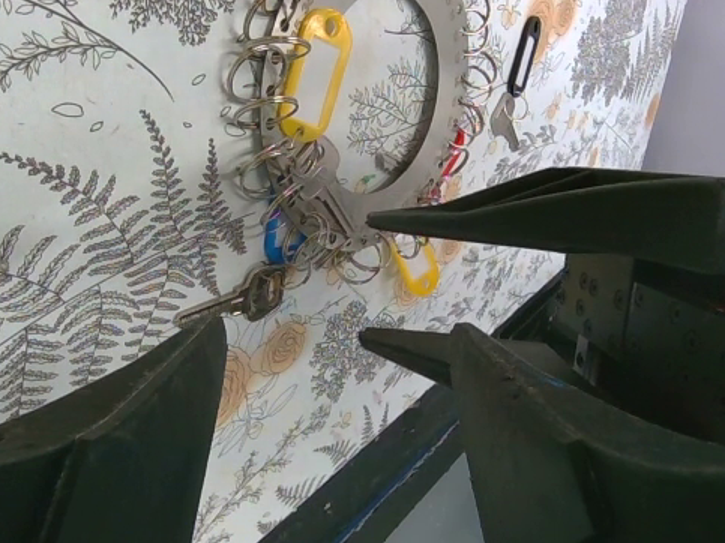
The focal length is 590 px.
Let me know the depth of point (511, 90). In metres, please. 0.361 m.
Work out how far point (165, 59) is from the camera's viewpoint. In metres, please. 0.173 m.
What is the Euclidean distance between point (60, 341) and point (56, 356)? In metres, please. 0.005 m.
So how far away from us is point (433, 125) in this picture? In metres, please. 0.303 m.
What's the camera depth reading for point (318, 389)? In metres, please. 0.306 m.
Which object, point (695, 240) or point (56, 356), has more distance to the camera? Point (56, 356).
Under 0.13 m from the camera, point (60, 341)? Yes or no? No.
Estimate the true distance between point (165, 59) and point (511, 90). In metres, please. 0.245 m.
